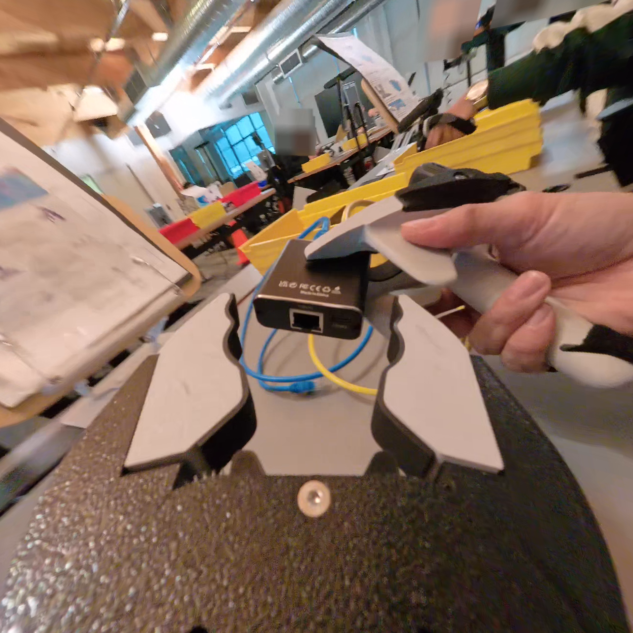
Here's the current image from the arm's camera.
[INFO] estimated 3D distance, pixel (64, 236) to the black switch at pixel (310, 291): 48 cm
[INFO] the table at pixel (565, 404) camera depth: 18 cm
[INFO] pixel (64, 236) distance from viewpoint: 40 cm
[INFO] more remote of pixel (4, 381) and the black switch at pixel (310, 291): pixel (4, 381)
[INFO] farther object (pixel (615, 38) | pixel (547, 107)): pixel (547, 107)
[INFO] camera proximity pixel (521, 43) vs pixel (393, 384): pixel (393, 384)
